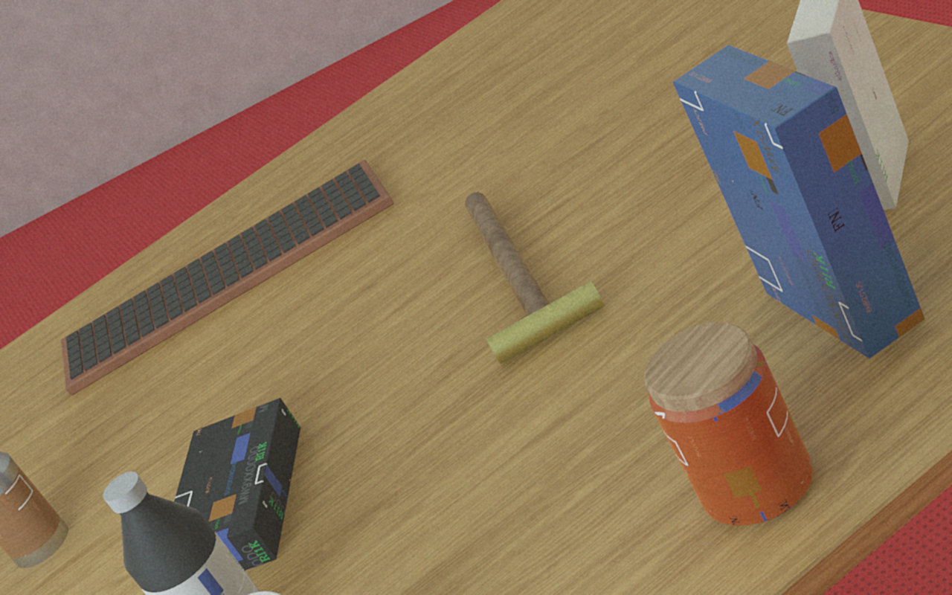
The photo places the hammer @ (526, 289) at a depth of 1.43 m.
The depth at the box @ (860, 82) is 1.28 m.
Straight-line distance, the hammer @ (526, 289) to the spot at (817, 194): 0.39 m.
